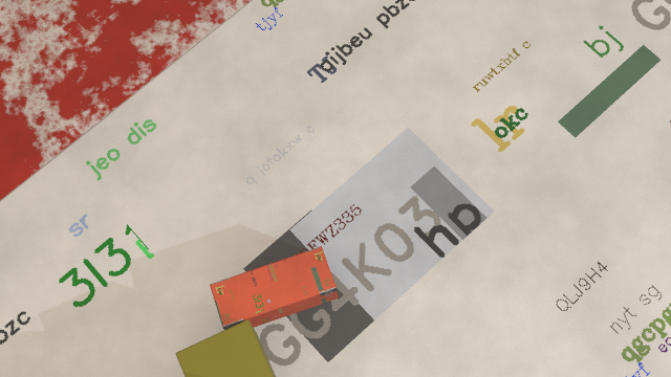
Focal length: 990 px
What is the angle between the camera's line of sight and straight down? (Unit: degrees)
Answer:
20
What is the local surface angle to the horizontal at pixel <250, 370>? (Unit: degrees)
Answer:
0
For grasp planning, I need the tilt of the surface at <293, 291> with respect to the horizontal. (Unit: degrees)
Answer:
0
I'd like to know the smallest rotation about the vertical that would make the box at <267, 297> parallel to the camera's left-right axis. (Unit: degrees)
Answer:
19
